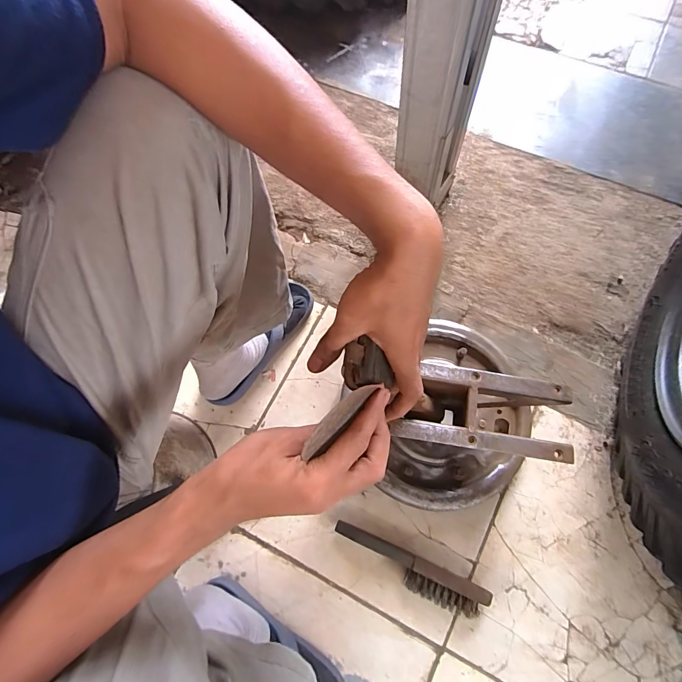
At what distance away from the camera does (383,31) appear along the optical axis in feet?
3.208

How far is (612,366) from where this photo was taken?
646mm

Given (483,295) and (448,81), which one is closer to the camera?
(448,81)

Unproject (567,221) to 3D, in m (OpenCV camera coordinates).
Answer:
(0.447, -0.232, 0.739)

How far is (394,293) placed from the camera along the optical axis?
0.250m

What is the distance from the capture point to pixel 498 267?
0.720 metres

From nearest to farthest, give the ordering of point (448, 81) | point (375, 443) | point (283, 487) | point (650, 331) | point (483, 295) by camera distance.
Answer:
point (283, 487), point (375, 443), point (448, 81), point (650, 331), point (483, 295)

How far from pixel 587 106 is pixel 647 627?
3.228 ft

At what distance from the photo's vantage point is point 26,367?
0.273 meters

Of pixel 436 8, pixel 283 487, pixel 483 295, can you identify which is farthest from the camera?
pixel 483 295

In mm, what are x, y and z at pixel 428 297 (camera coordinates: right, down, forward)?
(61, -29, 258)

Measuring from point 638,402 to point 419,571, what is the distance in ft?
1.281

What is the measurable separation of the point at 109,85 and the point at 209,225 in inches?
3.77

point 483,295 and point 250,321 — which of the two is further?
point 483,295

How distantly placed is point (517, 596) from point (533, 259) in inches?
22.69

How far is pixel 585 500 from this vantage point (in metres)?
0.565

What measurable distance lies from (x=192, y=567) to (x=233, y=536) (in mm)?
76

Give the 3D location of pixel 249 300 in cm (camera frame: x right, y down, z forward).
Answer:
(-11.1, -4.8, 46.7)

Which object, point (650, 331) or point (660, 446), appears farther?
point (650, 331)

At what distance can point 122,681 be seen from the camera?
9.97 inches

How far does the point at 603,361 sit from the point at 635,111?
57.4 centimetres

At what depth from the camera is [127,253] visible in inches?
10.99

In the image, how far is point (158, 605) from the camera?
1.037ft
